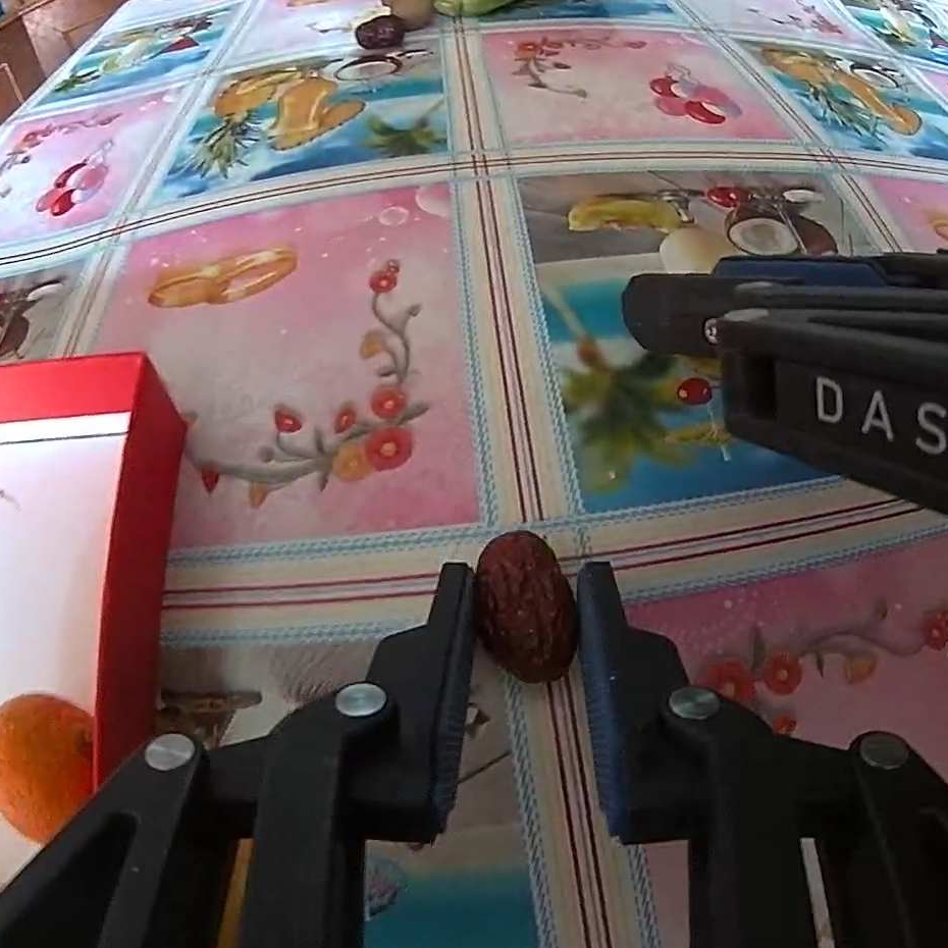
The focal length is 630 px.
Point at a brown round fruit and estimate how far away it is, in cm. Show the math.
Position in the image: (525, 618)
Edges: (525, 531), (525, 681)
Apparent size = 681 - 531 = 150 px
True size ≈ 2.9 cm
Distance = focal length · true size / apparent size = 630 · 2.9 / 150 = 12.2 cm
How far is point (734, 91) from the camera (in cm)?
25.1
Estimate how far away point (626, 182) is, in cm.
20.4
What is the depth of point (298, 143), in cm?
22.4
